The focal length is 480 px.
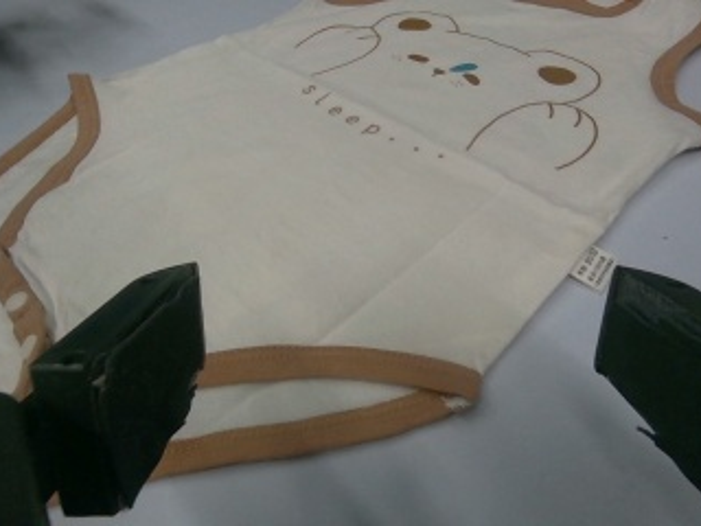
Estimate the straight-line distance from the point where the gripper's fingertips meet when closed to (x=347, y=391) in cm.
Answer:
5.4

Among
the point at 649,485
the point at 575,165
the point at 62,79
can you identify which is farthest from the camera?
the point at 62,79

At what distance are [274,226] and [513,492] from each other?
13.5 cm

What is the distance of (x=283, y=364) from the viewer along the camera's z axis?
0.161 metres

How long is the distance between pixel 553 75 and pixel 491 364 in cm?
19.7

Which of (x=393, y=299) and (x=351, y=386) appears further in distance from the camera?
(x=393, y=299)

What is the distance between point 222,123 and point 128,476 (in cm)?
22.8

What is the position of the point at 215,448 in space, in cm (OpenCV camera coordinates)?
(-4.1, 5.6, 14.4)

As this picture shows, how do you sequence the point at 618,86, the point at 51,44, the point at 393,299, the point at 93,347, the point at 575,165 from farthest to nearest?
the point at 51,44 → the point at 618,86 → the point at 575,165 → the point at 393,299 → the point at 93,347

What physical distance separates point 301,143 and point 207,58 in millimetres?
130

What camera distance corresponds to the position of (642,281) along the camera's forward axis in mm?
83

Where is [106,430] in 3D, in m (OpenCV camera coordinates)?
(-0.033, 0.022, 0.063)

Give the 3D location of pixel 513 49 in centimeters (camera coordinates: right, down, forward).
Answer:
(10.3, -13.5, 29.9)

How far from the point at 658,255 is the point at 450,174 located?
9.1 centimetres

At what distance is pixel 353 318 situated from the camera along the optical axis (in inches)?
6.80

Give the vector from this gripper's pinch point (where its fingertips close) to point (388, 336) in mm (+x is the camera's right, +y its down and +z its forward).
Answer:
(4, 17, 54)

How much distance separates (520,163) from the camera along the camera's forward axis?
22.4 centimetres

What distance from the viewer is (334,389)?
0.155 meters

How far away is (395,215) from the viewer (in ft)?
0.675

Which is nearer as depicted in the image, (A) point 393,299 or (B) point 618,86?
(A) point 393,299

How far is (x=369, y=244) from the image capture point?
19.6 cm

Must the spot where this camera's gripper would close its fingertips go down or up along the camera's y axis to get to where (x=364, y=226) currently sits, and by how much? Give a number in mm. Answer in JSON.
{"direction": "up", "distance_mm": 24}

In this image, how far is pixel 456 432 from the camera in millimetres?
144

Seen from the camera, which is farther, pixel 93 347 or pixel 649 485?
pixel 649 485

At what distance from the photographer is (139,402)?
7.0cm

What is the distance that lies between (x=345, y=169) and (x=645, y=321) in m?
0.167

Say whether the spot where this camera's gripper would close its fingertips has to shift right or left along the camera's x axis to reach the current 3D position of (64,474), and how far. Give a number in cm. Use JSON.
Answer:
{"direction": "left", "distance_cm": 4.8}
